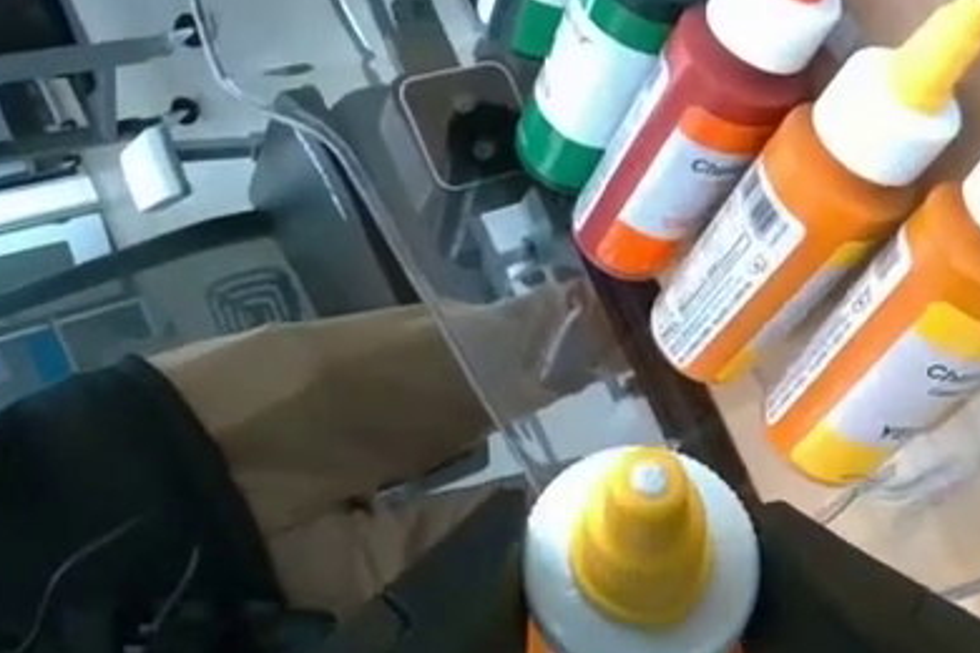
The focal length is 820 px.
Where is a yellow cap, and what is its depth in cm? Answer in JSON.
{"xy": [642, 546], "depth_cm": 8.4}
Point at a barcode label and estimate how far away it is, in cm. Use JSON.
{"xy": [752, 237], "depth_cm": 18.5}
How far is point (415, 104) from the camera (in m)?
0.28
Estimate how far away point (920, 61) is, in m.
0.15
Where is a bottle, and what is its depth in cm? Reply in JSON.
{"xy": [820, 202], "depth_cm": 16.8}
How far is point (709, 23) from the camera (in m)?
0.18
